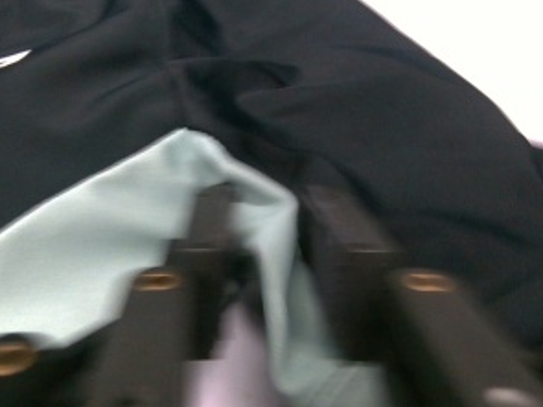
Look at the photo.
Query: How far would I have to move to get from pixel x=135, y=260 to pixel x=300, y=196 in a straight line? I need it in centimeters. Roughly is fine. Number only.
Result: 5
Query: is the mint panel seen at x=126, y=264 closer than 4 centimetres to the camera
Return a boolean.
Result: false
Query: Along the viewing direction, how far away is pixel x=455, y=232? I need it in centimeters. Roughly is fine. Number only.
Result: 11
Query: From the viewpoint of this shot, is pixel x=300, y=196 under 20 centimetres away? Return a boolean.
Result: true
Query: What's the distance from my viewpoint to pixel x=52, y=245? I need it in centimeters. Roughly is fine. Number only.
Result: 10
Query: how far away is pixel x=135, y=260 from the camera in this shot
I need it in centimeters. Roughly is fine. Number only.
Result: 10
